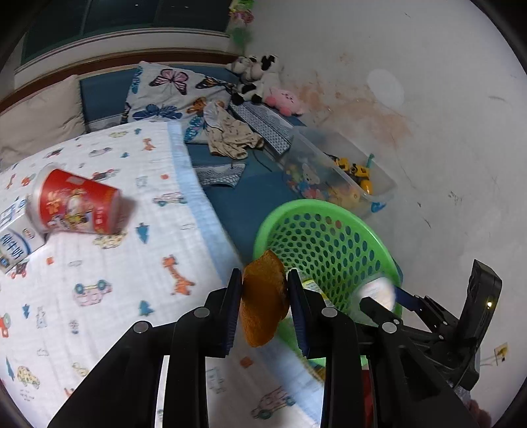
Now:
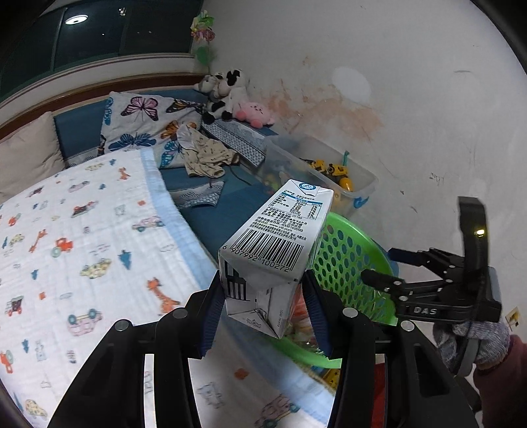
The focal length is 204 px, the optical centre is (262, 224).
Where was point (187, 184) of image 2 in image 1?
[209, 162]
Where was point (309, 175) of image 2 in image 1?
[332, 171]
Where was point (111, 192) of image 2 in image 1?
[133, 162]
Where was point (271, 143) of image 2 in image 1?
[298, 133]
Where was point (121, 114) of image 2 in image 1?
[149, 84]
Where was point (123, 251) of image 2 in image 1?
[140, 224]
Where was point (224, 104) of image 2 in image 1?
[255, 87]
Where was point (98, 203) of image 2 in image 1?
[119, 171]
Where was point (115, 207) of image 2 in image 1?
[136, 177]
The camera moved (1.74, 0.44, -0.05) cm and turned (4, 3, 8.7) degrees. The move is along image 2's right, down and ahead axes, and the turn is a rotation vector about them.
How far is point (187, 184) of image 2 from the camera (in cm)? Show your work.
Same point in image 1: (209, 162)
Lens distortion: small
Corrected for the turn = (209, 162) rotated by (-4, -3, -8.7) degrees = (191, 186)
Shift in x = 191 − 187 = 4 px, too small to triangulate
Depth ≈ 83.4 cm
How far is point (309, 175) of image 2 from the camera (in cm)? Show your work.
Same point in image 1: (332, 171)
Lens distortion: small
Corrected for the turn = (332, 171) rotated by (-4, -3, -8.7) degrees = (312, 178)
Shift in x = 312 − 309 = 3 px, too small to triangulate
Depth ≈ 68.2 cm
